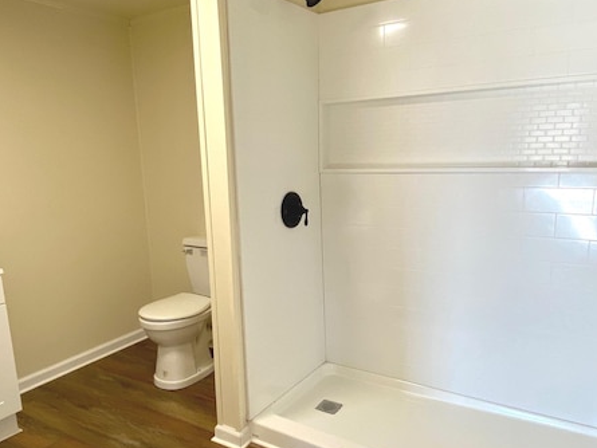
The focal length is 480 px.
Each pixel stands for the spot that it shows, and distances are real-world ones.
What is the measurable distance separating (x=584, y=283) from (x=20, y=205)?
2918 millimetres

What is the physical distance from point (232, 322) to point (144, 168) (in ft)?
5.69

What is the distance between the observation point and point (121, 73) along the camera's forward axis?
3278 mm

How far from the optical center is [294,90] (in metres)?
2.42

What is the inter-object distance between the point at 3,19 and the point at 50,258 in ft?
4.37

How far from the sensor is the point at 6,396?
2.25 meters

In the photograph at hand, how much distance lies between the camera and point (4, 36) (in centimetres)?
264

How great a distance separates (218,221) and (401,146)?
1027 mm

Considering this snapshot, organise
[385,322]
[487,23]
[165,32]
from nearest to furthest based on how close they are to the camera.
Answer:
[487,23]
[385,322]
[165,32]

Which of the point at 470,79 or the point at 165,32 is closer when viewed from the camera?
the point at 470,79

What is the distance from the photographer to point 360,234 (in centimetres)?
262

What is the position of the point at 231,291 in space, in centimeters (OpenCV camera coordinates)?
(-30, 30, 211)

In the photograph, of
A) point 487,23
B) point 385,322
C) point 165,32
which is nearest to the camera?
point 487,23

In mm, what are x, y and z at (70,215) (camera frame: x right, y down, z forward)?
(-1424, -51, 3001)

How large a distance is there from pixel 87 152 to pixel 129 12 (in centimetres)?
93

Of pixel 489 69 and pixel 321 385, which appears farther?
pixel 321 385

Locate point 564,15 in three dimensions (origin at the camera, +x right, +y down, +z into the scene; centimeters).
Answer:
(107, -84, 201)

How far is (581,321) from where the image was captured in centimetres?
210

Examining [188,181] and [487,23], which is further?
[188,181]

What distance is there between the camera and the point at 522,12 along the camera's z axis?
209 centimetres

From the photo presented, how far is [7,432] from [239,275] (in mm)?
1424

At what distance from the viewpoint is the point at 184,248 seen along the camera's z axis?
10.2ft

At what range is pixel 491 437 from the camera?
7.11 ft
